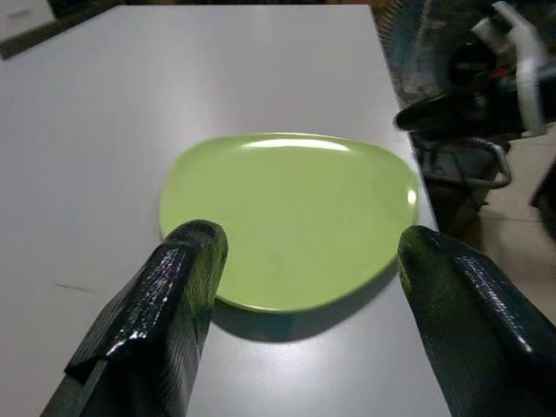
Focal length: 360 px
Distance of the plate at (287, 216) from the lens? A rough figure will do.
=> 30 centimetres
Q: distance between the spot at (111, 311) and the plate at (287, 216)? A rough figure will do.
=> 24 centimetres
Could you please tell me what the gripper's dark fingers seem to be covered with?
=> Shiny black tape or plastic
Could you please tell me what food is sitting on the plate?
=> There is actually no food on the plate; it is empty.
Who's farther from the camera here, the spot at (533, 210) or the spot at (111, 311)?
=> the spot at (533, 210)
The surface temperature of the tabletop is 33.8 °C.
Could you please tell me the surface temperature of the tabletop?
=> The surface temperature of the tabletop is 33.8 °C.
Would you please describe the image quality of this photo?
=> The photo is somewhat soft and grainy, with the background looking blurry.
